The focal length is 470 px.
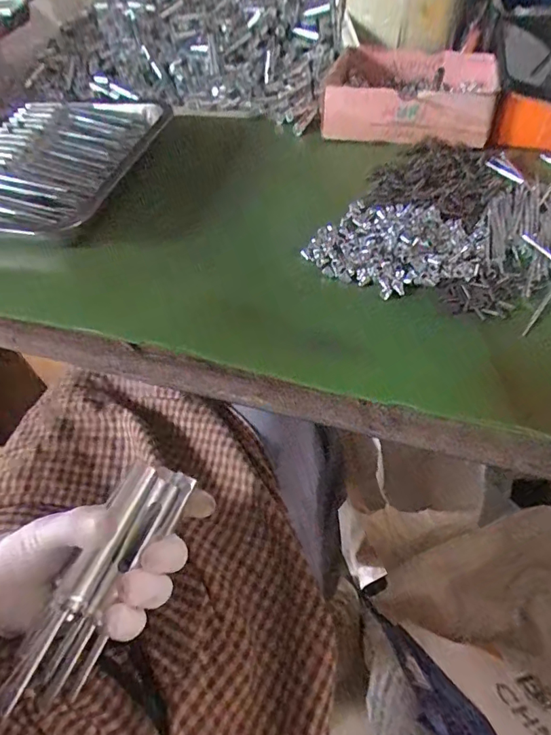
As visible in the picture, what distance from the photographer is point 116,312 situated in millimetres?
531

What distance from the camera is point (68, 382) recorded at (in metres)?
0.49

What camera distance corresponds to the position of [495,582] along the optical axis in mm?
478

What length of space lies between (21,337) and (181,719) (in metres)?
0.28

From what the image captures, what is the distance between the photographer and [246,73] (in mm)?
612

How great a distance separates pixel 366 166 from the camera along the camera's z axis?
47.5 centimetres

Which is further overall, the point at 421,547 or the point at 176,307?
the point at 176,307

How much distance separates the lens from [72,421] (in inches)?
18.01

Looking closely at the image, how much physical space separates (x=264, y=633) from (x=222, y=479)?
123 mm

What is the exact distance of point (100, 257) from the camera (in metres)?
0.44

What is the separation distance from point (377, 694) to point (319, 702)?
16.20 inches

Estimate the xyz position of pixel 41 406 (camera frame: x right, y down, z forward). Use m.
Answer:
(-0.238, 0.040, 0.474)

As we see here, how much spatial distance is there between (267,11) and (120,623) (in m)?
0.76

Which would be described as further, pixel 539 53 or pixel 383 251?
pixel 539 53

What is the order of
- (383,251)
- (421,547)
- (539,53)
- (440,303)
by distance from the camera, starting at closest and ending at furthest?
(440,303)
(383,251)
(421,547)
(539,53)

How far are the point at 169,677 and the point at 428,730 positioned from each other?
0.38 meters

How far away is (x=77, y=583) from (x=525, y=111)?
0.56 meters

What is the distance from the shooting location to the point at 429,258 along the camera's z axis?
14.85 inches

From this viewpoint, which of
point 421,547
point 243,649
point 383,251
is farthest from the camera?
point 421,547

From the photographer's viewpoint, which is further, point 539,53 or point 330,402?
point 539,53

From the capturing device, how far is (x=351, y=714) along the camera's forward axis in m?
0.65

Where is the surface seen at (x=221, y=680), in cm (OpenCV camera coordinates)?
(-3.4, 19.8, 29.6)

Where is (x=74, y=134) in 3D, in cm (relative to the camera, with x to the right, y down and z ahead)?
(-21.2, -24.5, 49.2)
